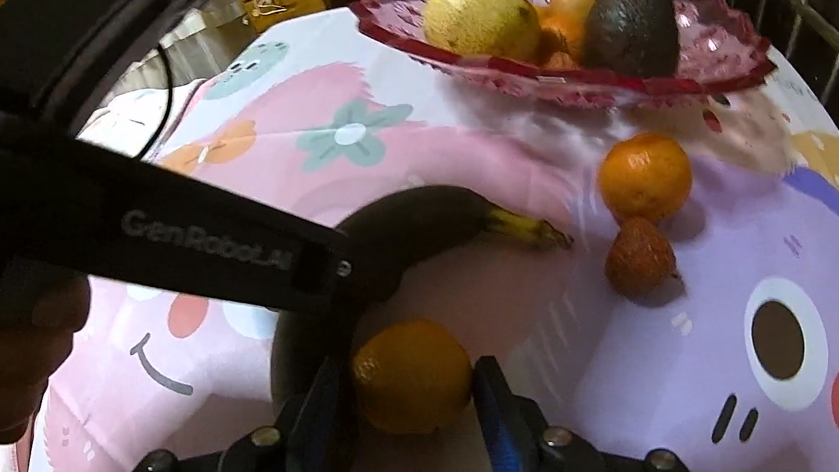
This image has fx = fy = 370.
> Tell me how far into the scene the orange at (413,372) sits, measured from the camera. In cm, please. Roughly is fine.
about 10 centimetres
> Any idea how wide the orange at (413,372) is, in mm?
about 36 millimetres
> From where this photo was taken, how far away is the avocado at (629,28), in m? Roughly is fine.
about 0.13 metres
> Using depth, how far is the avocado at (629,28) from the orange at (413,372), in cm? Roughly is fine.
about 18 centimetres
